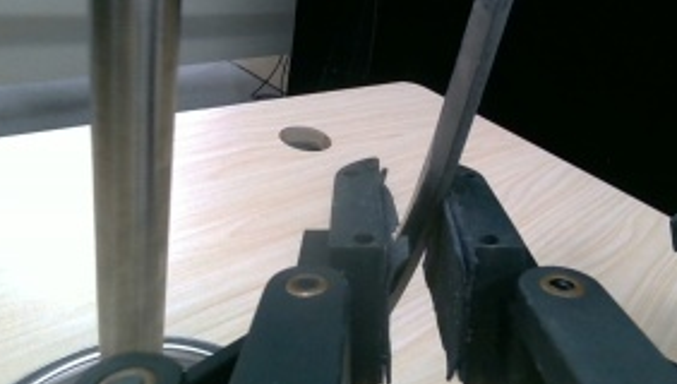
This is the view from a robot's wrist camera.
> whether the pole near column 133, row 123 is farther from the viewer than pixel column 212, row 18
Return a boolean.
false
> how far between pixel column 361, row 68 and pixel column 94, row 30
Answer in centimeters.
140.3 centimeters
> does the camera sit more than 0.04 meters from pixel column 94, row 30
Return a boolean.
true
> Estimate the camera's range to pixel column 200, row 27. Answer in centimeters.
151.9 centimeters
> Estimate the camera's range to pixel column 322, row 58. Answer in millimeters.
1413 millimeters
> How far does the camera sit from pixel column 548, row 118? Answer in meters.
1.061 meters
